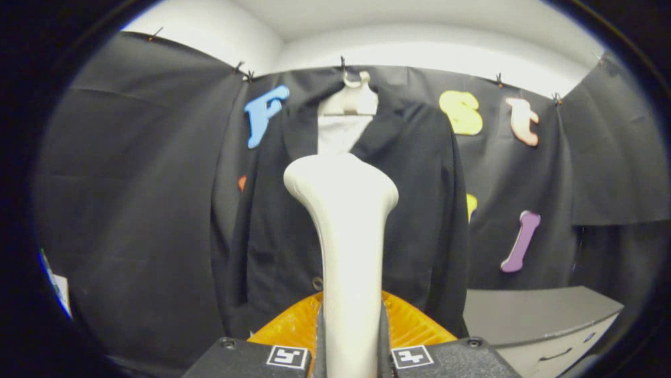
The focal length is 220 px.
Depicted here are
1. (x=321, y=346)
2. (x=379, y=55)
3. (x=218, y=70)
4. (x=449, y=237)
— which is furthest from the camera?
(x=379, y=55)

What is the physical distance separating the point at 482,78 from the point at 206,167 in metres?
1.392

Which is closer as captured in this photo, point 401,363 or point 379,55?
point 401,363

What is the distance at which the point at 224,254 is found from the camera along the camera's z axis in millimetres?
868

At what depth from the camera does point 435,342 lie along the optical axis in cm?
6.3

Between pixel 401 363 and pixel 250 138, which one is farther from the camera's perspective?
pixel 250 138

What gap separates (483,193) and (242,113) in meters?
1.220

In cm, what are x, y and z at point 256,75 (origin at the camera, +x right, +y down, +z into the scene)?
(-49.7, -80.2, 107.9)

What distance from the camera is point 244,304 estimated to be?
392 mm

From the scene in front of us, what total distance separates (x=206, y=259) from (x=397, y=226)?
86.6cm

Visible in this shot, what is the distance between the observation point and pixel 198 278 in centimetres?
71.0

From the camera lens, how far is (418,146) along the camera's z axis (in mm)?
355

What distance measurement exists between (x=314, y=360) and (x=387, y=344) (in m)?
0.034

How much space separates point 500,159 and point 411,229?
68.0 cm

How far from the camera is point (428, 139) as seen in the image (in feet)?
1.183

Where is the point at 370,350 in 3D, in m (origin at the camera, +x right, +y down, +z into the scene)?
(0.015, 0.092, 0.077)

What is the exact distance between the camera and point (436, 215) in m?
0.324

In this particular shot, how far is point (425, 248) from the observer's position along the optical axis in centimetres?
30.8

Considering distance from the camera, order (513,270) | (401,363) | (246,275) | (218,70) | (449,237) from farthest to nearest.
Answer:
(218,70), (513,270), (246,275), (449,237), (401,363)

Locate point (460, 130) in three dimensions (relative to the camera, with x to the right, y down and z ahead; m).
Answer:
(0.498, -0.288, 0.738)

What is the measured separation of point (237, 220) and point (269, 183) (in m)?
0.125

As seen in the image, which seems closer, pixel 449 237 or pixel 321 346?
pixel 321 346

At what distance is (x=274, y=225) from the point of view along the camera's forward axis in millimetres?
381
